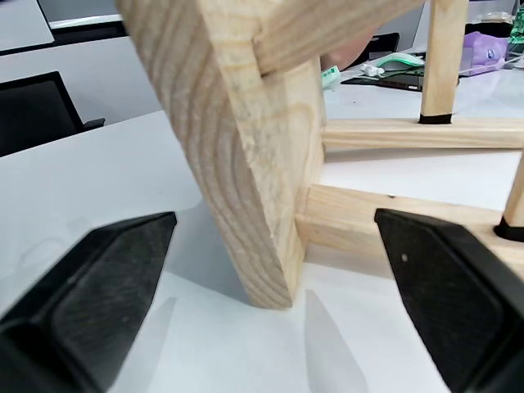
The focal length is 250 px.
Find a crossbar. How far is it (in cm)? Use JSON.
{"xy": [443, 57], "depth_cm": 21.3}
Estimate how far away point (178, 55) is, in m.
0.068
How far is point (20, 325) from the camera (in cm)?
4.2
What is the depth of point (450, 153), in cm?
26.1
